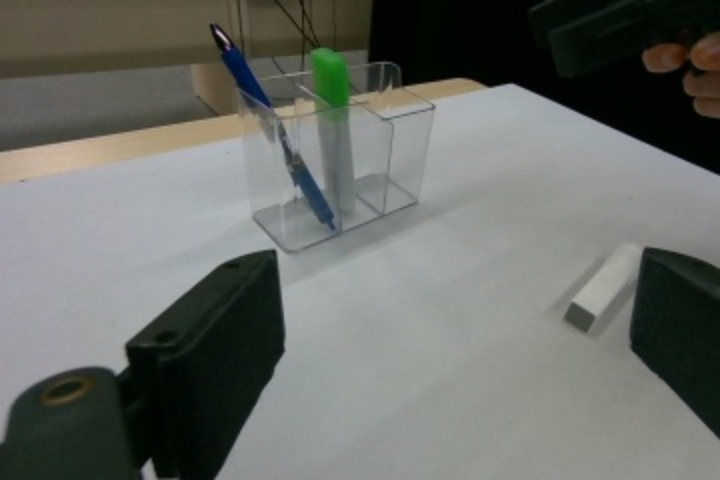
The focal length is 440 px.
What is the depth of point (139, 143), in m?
0.43
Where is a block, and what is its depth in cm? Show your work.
Position in the image: (605, 287)
Edge pixels: (594, 276), (620, 298)
Span in pixels = √((620 − 594)² + (298 − 276)²) = 34 px
Real span ≈ 2.1 cm
Depth = focal length × real span / span in pixels = 440 × 2.1 / 34 = 27.2 cm
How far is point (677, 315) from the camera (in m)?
0.08
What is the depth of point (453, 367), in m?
0.25
